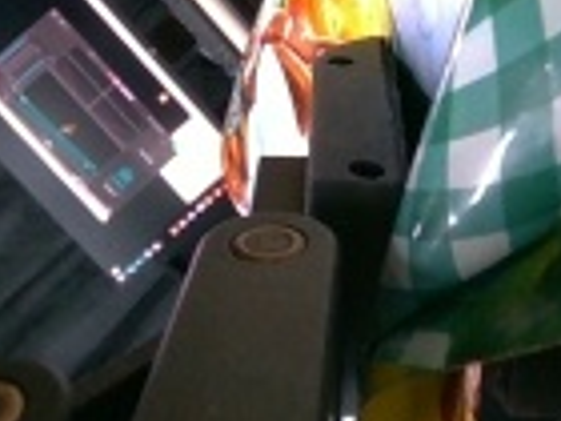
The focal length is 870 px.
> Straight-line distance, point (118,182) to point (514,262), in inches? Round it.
70 inches.
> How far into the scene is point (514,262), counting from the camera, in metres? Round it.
0.07 metres.
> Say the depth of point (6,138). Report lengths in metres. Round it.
1.80 metres.
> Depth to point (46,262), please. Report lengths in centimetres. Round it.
233 centimetres.
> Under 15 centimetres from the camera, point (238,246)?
Yes.
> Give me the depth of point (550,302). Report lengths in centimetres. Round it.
7 centimetres.
